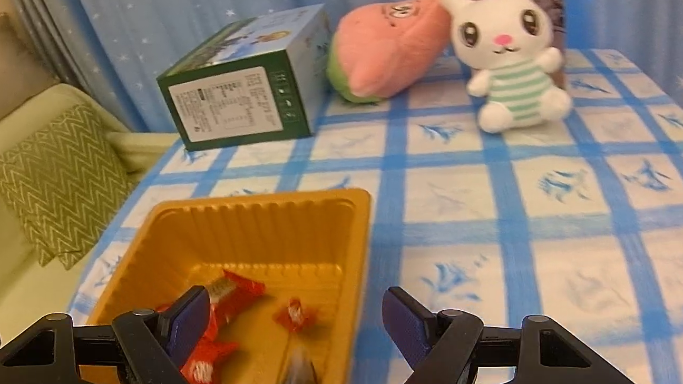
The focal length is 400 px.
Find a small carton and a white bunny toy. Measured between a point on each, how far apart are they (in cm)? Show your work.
Small carton: at (254, 83), depth ≈ 49.4 cm
White bunny toy: at (500, 33), depth ≈ 36.3 cm
Offset in the image plane ≈ 27.9 cm
Depth offset = 49.4 - 36.3 = 13.1 cm
Straight-line distance = sqrt(offset in the image plane^2 + depth offset^2) = sqrt(27.9^2 + 13.1^2) = 30.8 cm
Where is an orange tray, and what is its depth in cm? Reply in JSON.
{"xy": [301, 243], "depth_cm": 34.8}
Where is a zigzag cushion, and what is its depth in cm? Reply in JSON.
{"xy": [64, 183], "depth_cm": 103.1}
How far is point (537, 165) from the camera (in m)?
0.362
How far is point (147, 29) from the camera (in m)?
1.059
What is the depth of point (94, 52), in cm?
118.0
